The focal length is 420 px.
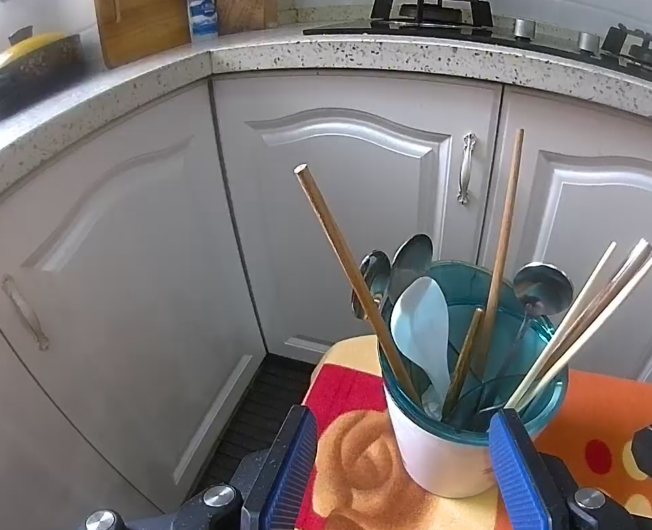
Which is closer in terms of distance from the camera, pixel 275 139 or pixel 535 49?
pixel 535 49

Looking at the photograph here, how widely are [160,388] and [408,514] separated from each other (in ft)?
1.706

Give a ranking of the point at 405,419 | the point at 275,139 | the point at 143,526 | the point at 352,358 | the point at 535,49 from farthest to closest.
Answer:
the point at 275,139
the point at 535,49
the point at 352,358
the point at 405,419
the point at 143,526

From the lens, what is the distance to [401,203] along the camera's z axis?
637 millimetres

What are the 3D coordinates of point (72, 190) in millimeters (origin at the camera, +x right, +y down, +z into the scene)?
(-314, -99, 439)

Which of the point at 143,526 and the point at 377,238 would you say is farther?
the point at 377,238

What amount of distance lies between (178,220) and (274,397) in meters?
0.493

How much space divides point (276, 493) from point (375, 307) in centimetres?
12.7

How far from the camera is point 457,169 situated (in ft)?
1.857

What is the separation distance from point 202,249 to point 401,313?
55.0cm

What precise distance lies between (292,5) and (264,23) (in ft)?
0.712

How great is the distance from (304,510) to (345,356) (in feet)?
0.540

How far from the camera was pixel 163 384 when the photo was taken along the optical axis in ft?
2.172

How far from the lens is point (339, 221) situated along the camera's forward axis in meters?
0.704

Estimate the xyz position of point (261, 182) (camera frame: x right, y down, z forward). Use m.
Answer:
(-0.116, -0.145, 0.720)

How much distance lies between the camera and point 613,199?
484 mm

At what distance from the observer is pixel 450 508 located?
26.8 centimetres

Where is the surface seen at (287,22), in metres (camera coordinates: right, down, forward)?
(-0.131, -0.660, 1.003)

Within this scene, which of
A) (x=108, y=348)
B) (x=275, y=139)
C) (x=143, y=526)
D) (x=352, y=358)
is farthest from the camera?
(x=275, y=139)

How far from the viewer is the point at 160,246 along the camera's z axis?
62.1 cm

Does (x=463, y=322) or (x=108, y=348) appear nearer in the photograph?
(x=463, y=322)

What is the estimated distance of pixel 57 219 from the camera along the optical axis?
425 millimetres

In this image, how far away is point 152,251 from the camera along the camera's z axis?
606mm
